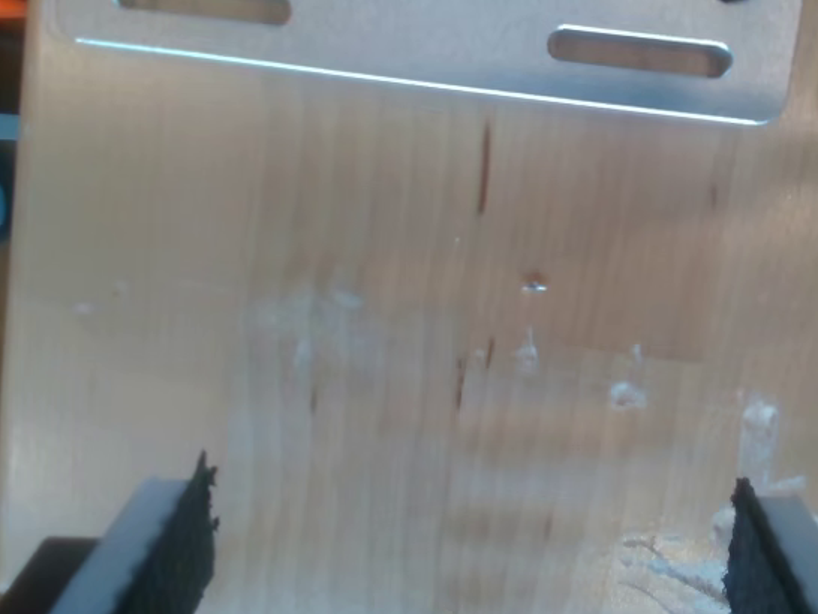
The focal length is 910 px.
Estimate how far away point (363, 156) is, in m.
0.17
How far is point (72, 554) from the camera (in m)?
0.10
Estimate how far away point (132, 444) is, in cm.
17.6
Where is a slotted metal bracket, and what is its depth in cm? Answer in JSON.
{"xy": [423, 3], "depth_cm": 15.8}
